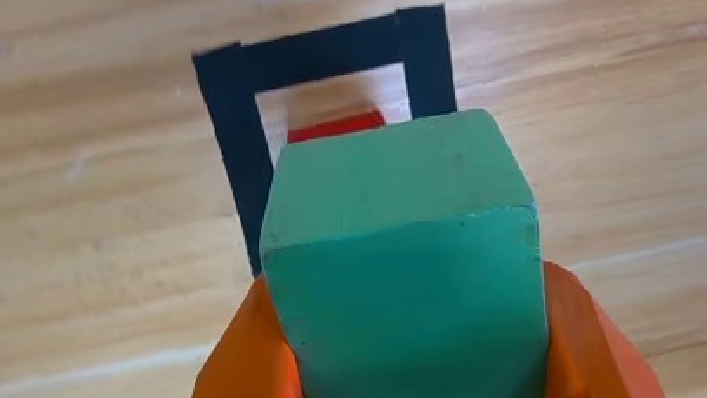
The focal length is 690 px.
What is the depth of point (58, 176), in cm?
28.4
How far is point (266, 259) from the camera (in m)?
0.11
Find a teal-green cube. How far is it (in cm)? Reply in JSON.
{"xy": [400, 245], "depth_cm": 10.5}
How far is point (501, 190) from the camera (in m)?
0.11
